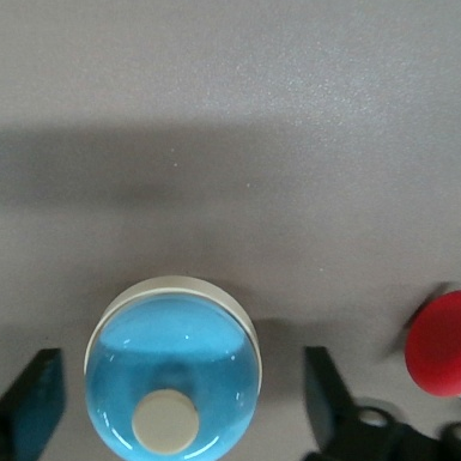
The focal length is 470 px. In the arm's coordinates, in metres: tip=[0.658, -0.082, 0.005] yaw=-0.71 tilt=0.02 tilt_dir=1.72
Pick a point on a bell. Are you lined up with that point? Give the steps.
Bell: at (173, 374)
Where the gripper would land: (182, 361)
Gap right in the picture ~ -0.001 m
Gap up in the picture ~ 0.007 m (as if seen from straight overhead; perspective puts the point's pixel below the landing spot)
Picture right, in the arm's axes = (cos(yaw), sin(yaw)) = (cos(-0.71), sin(-0.71)) = (0.758, -0.652)
Picture up, in the arm's axes = (-sin(yaw), cos(yaw)) = (0.652, 0.758)
Move = gap right * picture right + gap up * picture up = -0.001 * (0.758, -0.652) + 0.007 * (0.652, 0.758) = (0.004, 0.006) m
Goal = tip + move = (0.658, -0.082) + (0.004, 0.006) = (0.662, -0.076) m
Length of the move = sqrt(0.004**2 + 0.006**2) = 0.007 m
Lined up (within 0.02 m)? 0.007 < 0.02, so yes
